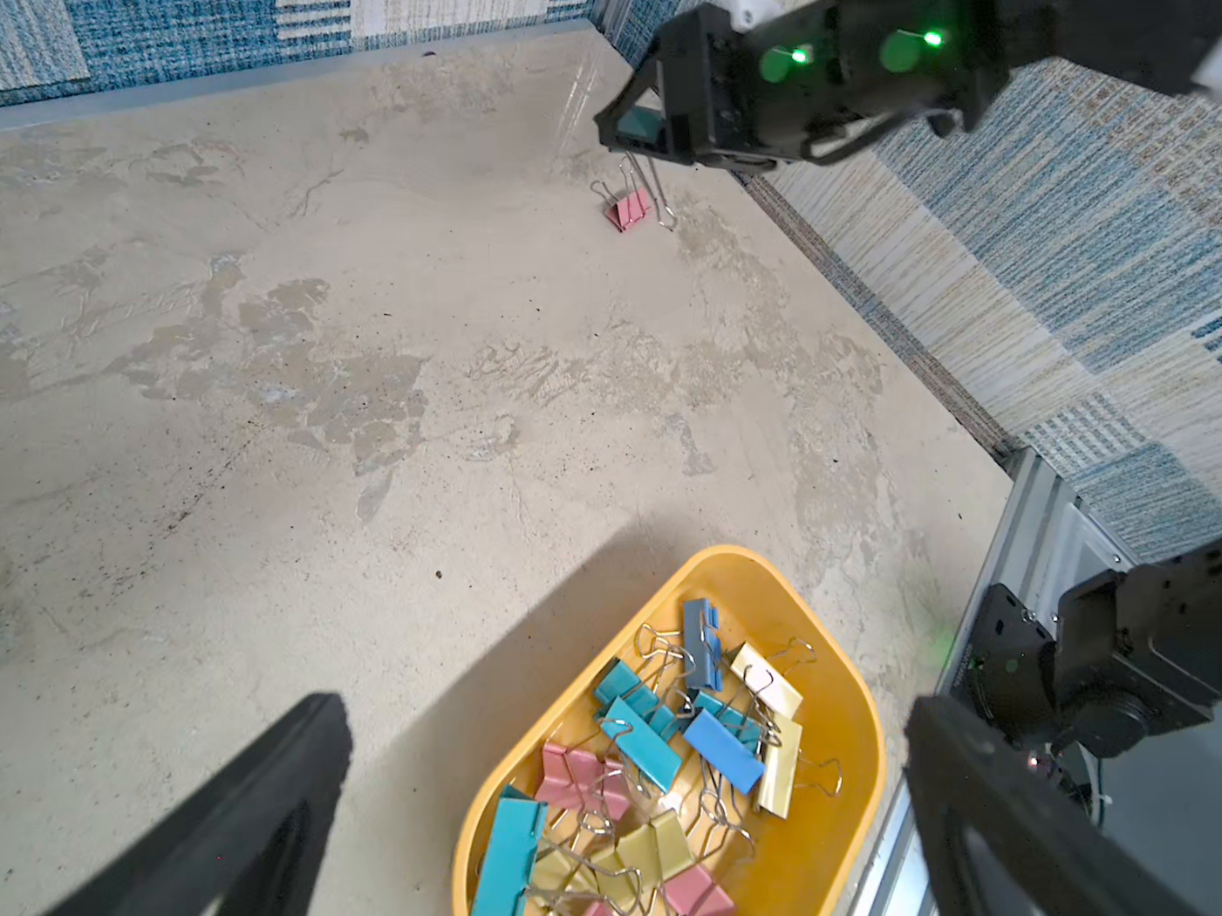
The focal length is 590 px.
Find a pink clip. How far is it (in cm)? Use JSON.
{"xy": [582, 782], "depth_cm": 31.8}
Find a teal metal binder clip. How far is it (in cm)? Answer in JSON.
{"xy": [622, 724], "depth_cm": 33.6}
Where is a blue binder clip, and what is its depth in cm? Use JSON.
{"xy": [703, 652], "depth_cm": 38.3}
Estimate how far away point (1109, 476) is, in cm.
62.6
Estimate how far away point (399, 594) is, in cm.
34.3
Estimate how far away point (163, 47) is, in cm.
44.0
